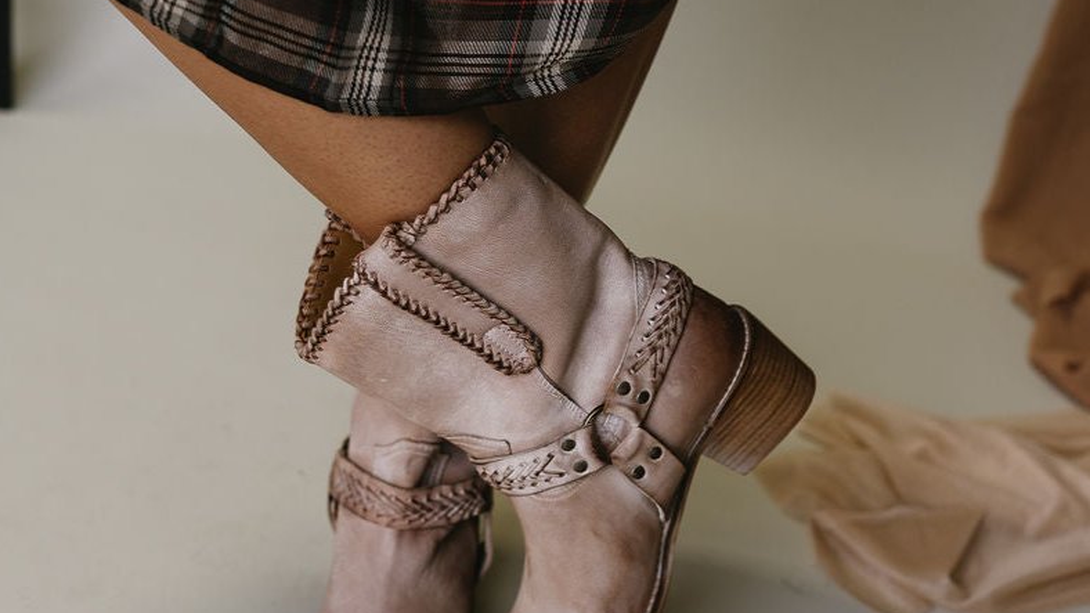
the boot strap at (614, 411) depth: 118 centimeters.
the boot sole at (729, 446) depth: 123 centimeters.
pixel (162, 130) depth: 187 centimeters.
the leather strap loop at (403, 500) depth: 127 centimeters.
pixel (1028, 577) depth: 145 centimeters.
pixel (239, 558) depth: 140 centimeters.
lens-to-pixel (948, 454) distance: 156 centimeters.
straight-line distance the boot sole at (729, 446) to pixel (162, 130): 76 centimeters.
